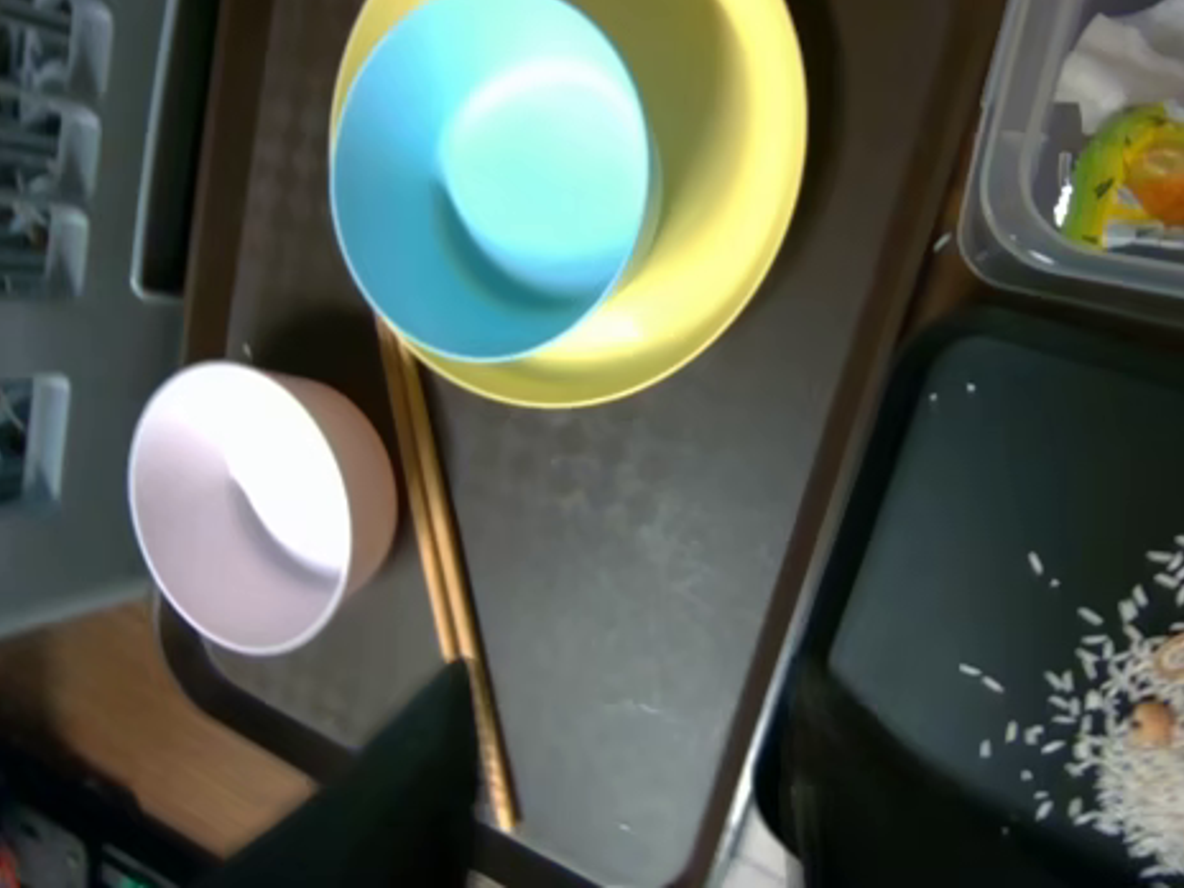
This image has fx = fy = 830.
how wide would u say the light-blue bowl near (493, 156) is
Answer in centimeters. Answer in a sentence.
Edge to edge, the light-blue bowl near (493, 156) spans 12.1 cm.
Between the black tray near (1106, 437) and the yellow plate near (697, 21), how far is it (centimeters)? Answer in a sentence.
The segment joining the yellow plate near (697, 21) and the black tray near (1106, 437) has a length of 19.0 cm.
Give me the depth of the yellow plate near (697, 21). Answer in centimeters. Answer in a sentence.
From the viewpoint of this photo, the yellow plate near (697, 21) is 28.1 cm away.
